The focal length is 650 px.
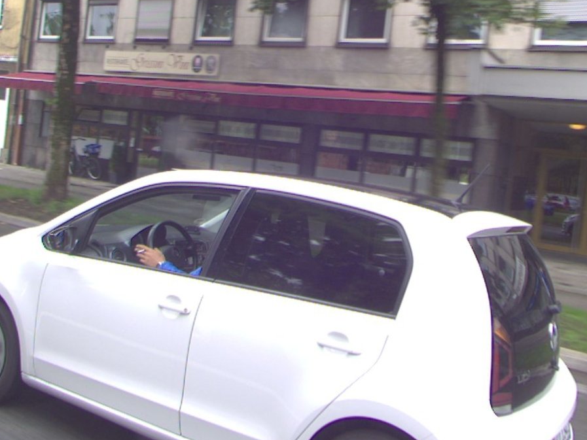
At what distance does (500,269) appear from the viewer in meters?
2.36

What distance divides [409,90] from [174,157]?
282 inches

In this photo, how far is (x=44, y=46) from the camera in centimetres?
2142

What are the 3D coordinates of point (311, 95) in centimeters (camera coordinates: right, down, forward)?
(45, -286, 1514)

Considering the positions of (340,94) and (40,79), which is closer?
(340,94)

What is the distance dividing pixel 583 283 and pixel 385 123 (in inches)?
509

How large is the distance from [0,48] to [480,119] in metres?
17.2

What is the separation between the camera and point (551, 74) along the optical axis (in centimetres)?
1165

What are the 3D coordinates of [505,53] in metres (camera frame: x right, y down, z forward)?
(4.54, -3.43, 13.43)

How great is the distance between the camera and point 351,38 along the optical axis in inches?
610

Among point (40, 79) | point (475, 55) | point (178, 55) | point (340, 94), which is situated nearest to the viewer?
point (475, 55)

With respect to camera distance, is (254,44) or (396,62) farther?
(254,44)

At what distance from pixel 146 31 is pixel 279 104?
6.05 m

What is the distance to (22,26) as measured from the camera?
2171 centimetres

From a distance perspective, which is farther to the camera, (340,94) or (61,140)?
(340,94)

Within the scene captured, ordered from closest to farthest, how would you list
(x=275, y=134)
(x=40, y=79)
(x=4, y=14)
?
(x=275, y=134), (x=40, y=79), (x=4, y=14)

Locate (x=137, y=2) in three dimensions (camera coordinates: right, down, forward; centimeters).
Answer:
(-468, -629, 1918)

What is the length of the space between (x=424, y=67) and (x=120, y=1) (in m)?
10.2

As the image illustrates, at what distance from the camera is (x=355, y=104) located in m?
14.3

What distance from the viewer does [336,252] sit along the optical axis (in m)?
2.83

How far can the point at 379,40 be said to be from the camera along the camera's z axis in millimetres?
15056

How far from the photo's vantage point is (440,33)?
799 cm

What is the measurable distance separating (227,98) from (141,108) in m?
4.09
